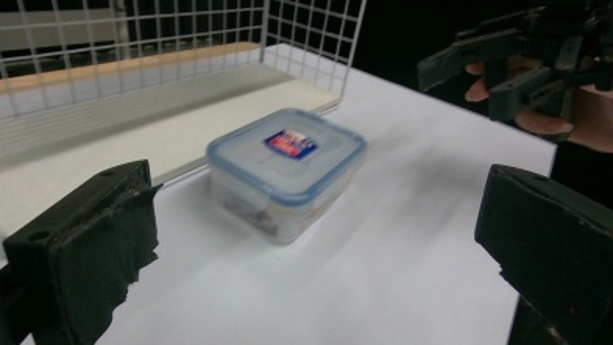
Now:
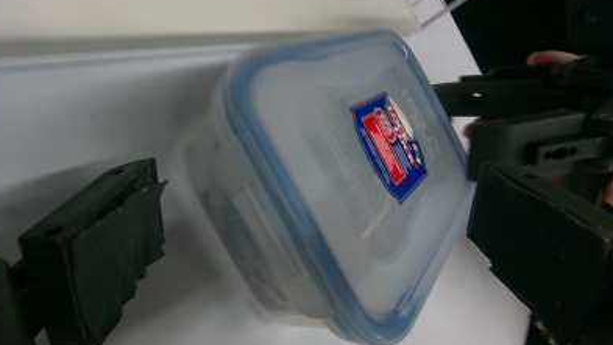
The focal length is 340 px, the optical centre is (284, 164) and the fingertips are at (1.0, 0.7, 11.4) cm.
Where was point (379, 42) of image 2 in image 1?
[277, 115]
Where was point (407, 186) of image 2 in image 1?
[303, 155]
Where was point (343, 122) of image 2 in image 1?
[259, 146]
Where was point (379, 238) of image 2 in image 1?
[288, 172]
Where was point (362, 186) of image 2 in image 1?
[273, 160]
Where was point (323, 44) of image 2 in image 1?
[246, 127]
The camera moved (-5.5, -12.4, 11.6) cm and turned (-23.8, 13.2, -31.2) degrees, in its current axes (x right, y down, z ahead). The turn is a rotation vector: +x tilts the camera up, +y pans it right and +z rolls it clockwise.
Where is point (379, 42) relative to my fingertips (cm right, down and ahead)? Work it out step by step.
Same point in image 1: (277, 115)
Lens distortion: small
Corrected for the turn = (277, 115) rotated by (23.8, -13.2, 31.2) degrees = (267, -63)
Parallax in x = 267 − 379 = -112 px
Pixels from centre = 267 − 284 = -17 px
Depth = (focal length × move right − pixels from centre × move ahead) / parallax = (340 × (-5.5) − (-17) × 11.6) / (-112) = (-1870 − (-197.2)) / (-112) = -1672.8 / (-112) = 14.9 cm
Right of the camera = (x − centre x) × depth / focal length = (379 − 284) × 14.9 / 340 = 4.2 cm
Down from the camera = (y − centre y) × depth / focal length = (42 − 164) × 14.9 / 340 = -5.3 cm
From the fingertips = (right, down, depth) − fingertips = (4.2, -5.3, 14.9) − (1.0, 0.7, 11.4) = (3.2, -6.0, 3.5) cm
Between the fingers? no
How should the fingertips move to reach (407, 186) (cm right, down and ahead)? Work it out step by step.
Same point in image 1: (303, 155)
Lens distortion: small
Corrected for the turn = (303, 155) rotated by (23.8, -13.2, 31.2) degrees = (268, 0)
Parallax in y = 0 − 186 = -186 px
Pixels from centre = 0 − 164 = -164 px
Depth = (focal length × move down − pixels from centre × move ahead) / parallax = (340 × (-12.4) − (-164) × 11.6) / (-186) = (-4216 − (-1902.4)) / (-186) = -2313.6 / (-186) = 12.4 cm
Right of the camera = (x − centre x) × depth / focal length = (407 − 284) × 12.4 / 340 = 4.5 cm
Down from the camera = (y − centre y) × depth / focal length = (186 − 164) × 12.4 / 340 = 0.8 cm
From the fingertips = (right, down, depth) − fingertips = (4.5, 0.8, 12.4) − (1.0, 0.7, 11.4) = (3.5, 0.1, 1.0) cm
Between the fingers? maybe
